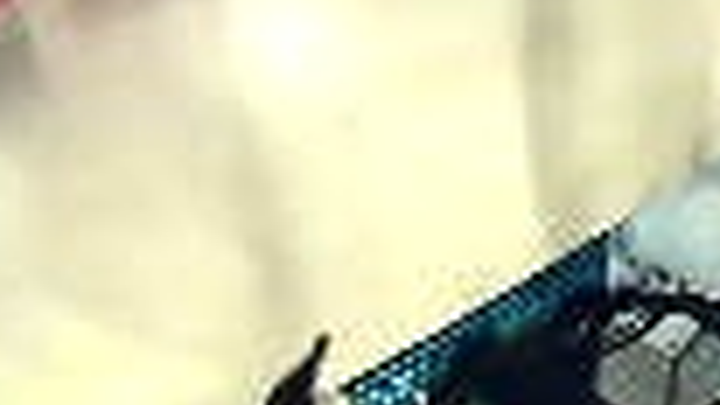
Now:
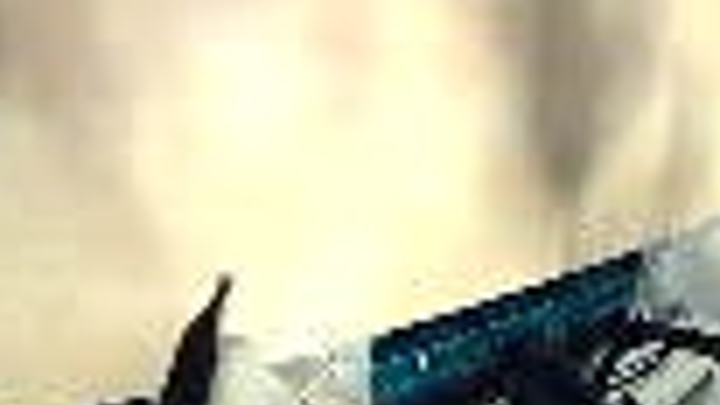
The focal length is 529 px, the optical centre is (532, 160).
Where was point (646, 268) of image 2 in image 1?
[623, 234]
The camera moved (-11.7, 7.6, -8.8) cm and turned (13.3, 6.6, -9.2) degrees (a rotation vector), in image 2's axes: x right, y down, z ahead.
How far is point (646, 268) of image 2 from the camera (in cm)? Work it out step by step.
Match in image 1: (623, 234)
Lens distortion: small
Corrected for the turn = (623, 234) rotated by (-13.3, -6.6, 9.2) degrees = (541, 373)
Parallax in x = 541 − 646 = -105 px
Pixels from centre = 541 − 532 = 9 px
Depth = (focal length × move right − pixels from centre × move ahead) / parallax = (529 × (-11.7) − 9 × (-8.8)) / (-105) = (-6189.3 − (-79.2)) / (-105) = -6110.1 / (-105) = 58.2 cm
